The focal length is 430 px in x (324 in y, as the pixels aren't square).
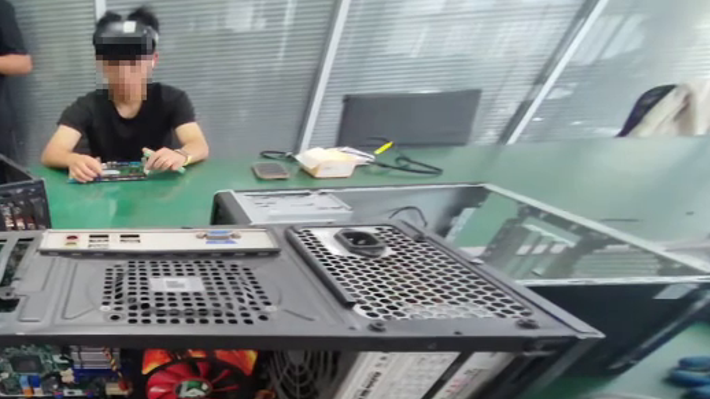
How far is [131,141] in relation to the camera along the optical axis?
1.566 m

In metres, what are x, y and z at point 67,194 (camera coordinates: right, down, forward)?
(-0.676, -0.086, 1.058)

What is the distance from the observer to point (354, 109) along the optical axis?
191.7 cm

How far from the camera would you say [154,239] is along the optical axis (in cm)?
28.8

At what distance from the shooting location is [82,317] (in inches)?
6.72

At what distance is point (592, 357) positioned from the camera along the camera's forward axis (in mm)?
642

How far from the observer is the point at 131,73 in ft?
4.612

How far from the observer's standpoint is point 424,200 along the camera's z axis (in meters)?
0.892

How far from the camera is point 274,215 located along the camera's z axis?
667mm

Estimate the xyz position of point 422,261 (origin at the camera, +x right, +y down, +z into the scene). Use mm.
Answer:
(40, 48, 315)

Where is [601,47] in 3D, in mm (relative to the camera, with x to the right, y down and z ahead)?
(1333, -1153, 4633)

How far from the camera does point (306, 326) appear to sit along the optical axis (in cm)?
21.1
